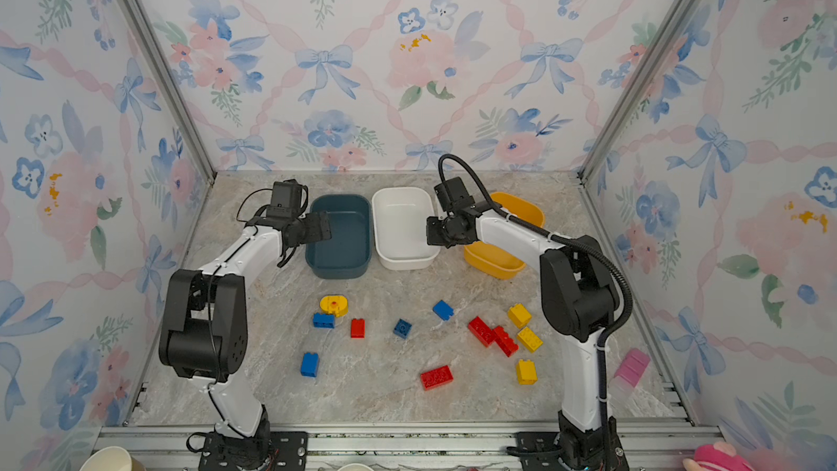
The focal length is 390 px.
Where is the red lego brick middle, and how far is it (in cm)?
(501, 339), 87.0 cm
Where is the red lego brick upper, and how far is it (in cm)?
(476, 326), 90.2 cm
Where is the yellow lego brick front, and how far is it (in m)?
(527, 370), 0.834 m
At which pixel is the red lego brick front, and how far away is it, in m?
(437, 377), 0.833 m
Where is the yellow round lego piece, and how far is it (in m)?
(337, 305), 0.921 m
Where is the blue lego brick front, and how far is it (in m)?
(309, 367), 0.844 m
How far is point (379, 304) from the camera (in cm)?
95.7
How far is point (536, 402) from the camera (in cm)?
81.9
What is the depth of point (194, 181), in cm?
119.3
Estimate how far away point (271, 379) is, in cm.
84.5
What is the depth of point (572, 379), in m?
0.634
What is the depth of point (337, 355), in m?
0.879
